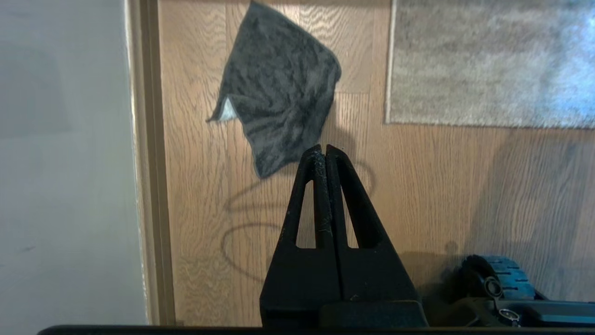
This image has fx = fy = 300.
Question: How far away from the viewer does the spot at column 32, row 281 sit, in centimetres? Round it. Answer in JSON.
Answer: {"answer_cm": 31}

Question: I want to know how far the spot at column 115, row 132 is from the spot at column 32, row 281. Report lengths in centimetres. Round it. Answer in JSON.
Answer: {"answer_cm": 21}

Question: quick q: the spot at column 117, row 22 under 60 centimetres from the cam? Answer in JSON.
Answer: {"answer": true}

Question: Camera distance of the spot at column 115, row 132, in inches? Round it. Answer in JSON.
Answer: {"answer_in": 17}

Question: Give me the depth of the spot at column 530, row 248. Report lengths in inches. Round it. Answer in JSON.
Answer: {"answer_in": 23}

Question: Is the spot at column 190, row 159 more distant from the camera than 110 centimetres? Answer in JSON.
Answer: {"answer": false}

